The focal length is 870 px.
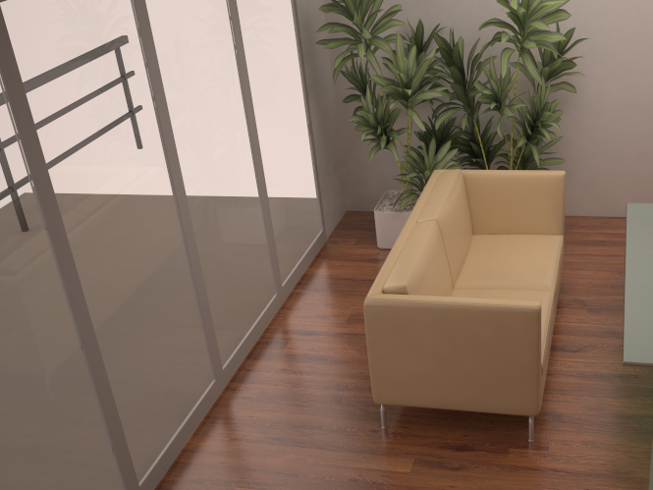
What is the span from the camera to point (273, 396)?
4.99 meters

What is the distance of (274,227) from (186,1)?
1694 millimetres

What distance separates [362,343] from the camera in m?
5.40

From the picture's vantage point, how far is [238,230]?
207 inches

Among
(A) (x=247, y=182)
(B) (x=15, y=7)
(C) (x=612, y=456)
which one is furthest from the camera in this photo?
(A) (x=247, y=182)

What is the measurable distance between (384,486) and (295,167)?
266cm

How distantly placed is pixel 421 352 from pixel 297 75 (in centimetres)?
260

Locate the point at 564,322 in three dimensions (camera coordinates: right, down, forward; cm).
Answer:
(149, 48, 533)

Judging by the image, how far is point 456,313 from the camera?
4131mm

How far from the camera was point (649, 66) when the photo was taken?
609cm

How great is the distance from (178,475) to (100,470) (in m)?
0.62

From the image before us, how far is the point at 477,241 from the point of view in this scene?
561 cm

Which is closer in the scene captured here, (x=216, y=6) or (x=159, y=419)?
(x=159, y=419)

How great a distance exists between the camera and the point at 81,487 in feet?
12.4

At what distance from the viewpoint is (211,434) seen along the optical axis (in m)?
4.73

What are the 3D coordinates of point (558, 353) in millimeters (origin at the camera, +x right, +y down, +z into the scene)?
(1370, 643, 5027)

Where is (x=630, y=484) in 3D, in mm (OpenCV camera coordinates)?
(1440, 1133, 3964)

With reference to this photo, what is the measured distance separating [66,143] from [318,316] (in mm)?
2510

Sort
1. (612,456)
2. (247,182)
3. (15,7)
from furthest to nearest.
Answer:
(247,182), (612,456), (15,7)

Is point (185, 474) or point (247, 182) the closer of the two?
point (185, 474)

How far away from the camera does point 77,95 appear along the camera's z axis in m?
3.71

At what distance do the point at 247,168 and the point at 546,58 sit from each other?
2.19 m
